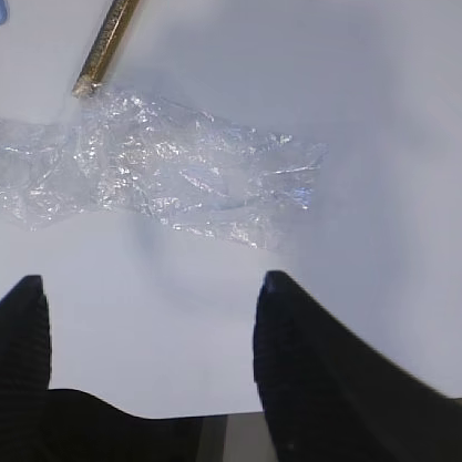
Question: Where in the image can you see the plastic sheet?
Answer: column 131, row 163

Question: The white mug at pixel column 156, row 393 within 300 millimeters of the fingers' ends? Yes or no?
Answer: This image doesn't seem to have a white mug in it.

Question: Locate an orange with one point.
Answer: I can't tell, because I don't see any orange.

